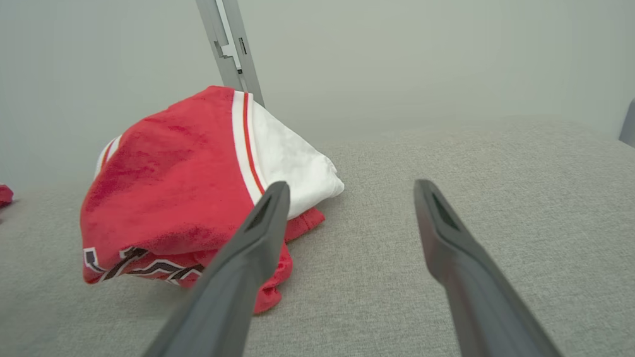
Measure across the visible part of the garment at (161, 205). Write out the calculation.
True size: about 18.2 cm
Opposite edges: (83, 243), (302, 138)
Size in pixels = sqrt((302 - 83)^2 + (243 - 138)^2) = 243 px
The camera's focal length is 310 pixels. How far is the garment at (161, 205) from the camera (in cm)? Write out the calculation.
Distance = focal length * true size / size in pixels = 310 * 18.2 / 243 = 23.2 cm
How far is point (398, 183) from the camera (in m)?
0.336
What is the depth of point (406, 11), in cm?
65.1
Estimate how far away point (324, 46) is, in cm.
68.2
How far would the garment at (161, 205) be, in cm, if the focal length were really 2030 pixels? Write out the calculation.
Distance = focal length * true size / size in pixels = 2030 * 18.2 / 243 = 152.0 cm
